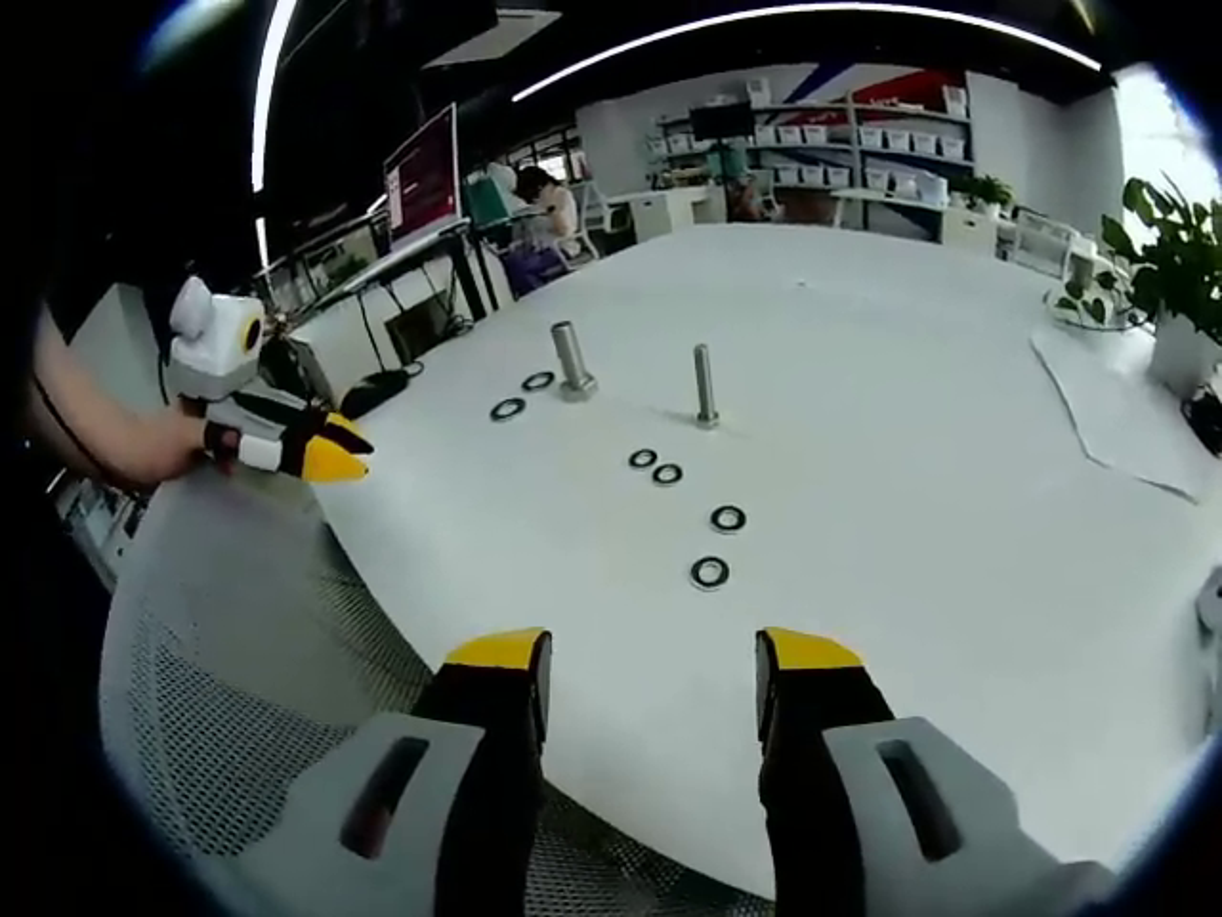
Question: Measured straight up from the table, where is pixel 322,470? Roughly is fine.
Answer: 7 cm

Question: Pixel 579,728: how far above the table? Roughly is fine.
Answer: 0 cm

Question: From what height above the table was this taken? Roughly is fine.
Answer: 17 cm

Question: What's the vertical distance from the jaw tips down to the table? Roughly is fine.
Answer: 5 cm

